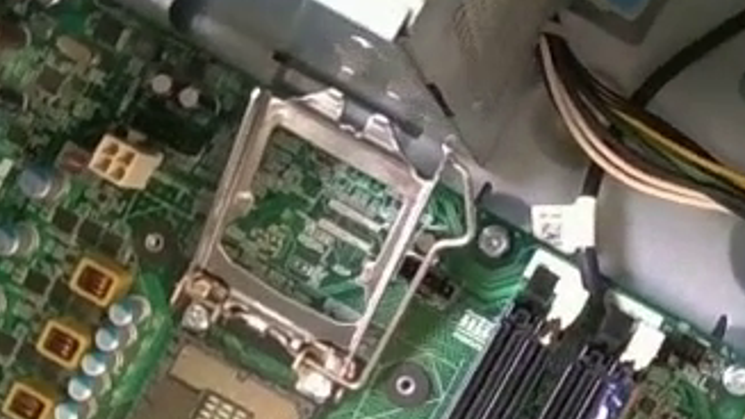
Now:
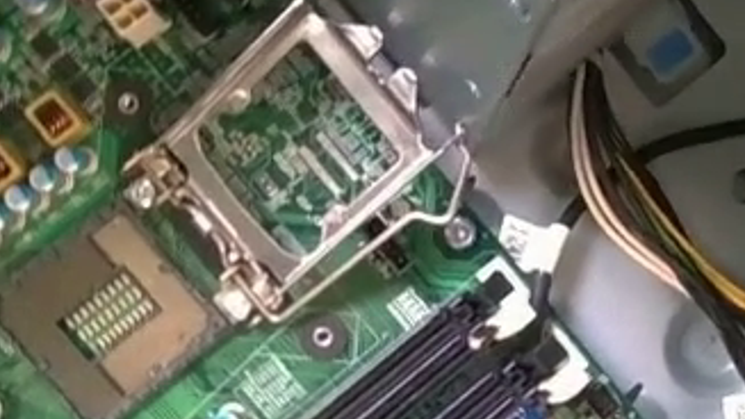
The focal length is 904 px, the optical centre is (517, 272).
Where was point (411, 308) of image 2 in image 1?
[475, 328]
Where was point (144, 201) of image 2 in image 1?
[201, 324]
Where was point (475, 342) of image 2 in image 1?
[544, 340]
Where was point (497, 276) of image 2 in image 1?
[540, 271]
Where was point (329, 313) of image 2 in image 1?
[403, 361]
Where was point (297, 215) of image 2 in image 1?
[339, 283]
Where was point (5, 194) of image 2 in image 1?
[82, 365]
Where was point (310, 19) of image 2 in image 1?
[274, 103]
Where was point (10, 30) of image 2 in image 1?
[32, 219]
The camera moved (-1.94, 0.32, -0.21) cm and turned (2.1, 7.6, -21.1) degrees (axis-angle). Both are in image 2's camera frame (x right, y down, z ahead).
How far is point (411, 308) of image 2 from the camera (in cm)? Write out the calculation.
In image 1: (475, 328)
Lens distortion: small
With the camera's turn undone = (475, 328) rotated by (-2.1, -7.6, 21.1) degrees = (332, 320)
Disparity in x = 332 - 411 = -79 px
Pixels from centre = 332 - 517 = -185 px
Depth = (focal length * move right - pixels from centre * move ahead) / disparity = (904 * (-1.94) - (-185) * (-0.21)) / (-79) = (-1753.76 - 38.85) / (-79) = -1792.61 / (-79) = 22.7 cm
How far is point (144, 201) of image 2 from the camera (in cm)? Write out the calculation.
In image 1: (201, 324)
Lens distortion: small
With the camera's turn undone = (201, 324) rotated by (-2.1, -7.6, 21.1) degrees = (58, 214)
Disparity in x = 58 - 144 = -86 px
Pixels from centre = 58 - 517 = -459 px
Depth = (focal length * move right - pixels from centre * move ahead) / disparity = (904 * (-1.94) - (-459) * (-0.21)) / (-86) = (-1753.76 - 96.39) / (-86) = -1850.15 / (-86) = 21.5 cm
